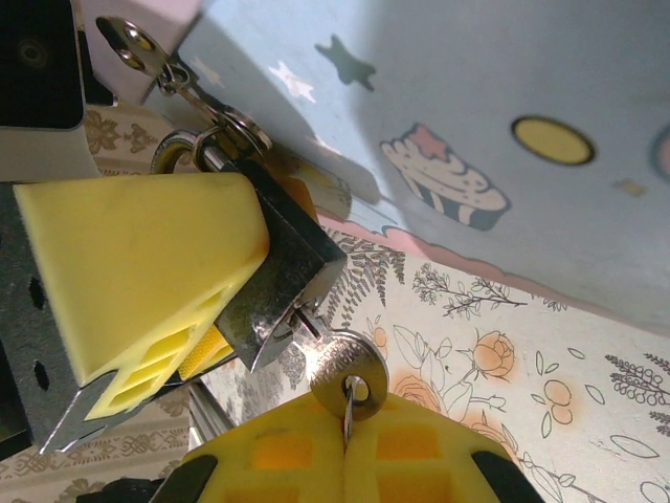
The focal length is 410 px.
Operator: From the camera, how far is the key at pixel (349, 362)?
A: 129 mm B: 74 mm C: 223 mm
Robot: B
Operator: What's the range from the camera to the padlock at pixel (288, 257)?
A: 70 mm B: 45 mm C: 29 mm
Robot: A
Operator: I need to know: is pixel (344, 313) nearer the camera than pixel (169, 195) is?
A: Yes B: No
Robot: B
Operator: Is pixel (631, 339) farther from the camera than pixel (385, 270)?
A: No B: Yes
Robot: A
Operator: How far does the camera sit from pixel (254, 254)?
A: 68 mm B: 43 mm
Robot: A
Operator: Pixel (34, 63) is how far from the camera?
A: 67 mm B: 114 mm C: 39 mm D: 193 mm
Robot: B
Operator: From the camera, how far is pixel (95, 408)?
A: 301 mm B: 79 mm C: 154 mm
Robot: B
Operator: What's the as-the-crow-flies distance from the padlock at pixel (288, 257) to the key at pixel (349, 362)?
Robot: 22 mm
